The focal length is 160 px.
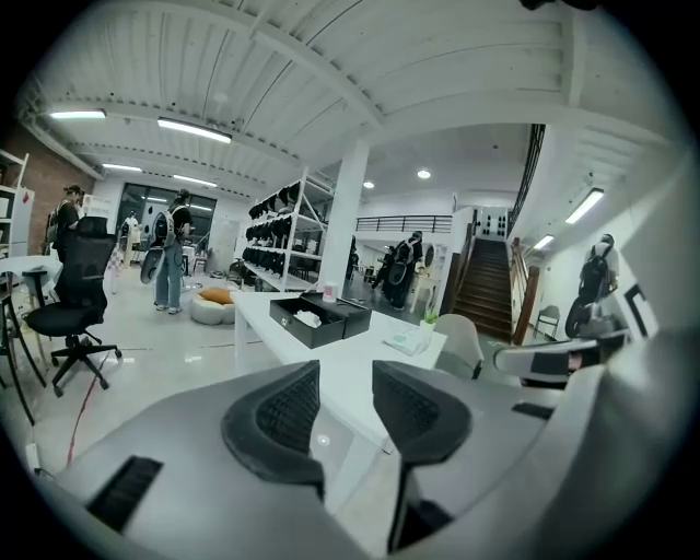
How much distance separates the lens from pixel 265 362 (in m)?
1.390

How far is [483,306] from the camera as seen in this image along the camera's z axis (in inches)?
119.00

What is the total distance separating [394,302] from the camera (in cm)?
340.1

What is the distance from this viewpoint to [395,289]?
11.032 feet

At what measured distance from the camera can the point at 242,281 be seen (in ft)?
10.592

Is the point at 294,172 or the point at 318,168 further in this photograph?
the point at 294,172

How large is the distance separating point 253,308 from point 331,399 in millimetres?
465

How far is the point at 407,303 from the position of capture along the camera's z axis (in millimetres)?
3459

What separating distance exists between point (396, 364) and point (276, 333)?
0.416 meters

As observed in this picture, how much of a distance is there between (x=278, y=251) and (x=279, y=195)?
72.6 centimetres

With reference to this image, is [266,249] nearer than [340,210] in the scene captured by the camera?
No

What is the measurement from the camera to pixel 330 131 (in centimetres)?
202.3

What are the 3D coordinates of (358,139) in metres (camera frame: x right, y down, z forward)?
(0.115, -1.890, 1.832)

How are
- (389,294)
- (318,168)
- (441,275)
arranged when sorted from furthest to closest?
(389,294) > (441,275) > (318,168)

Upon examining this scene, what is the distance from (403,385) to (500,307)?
426.3cm

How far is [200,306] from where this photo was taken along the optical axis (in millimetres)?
1604

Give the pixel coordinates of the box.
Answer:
(311, 325)

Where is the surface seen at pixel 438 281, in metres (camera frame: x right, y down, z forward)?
(1.781, 0.045, 3.099)
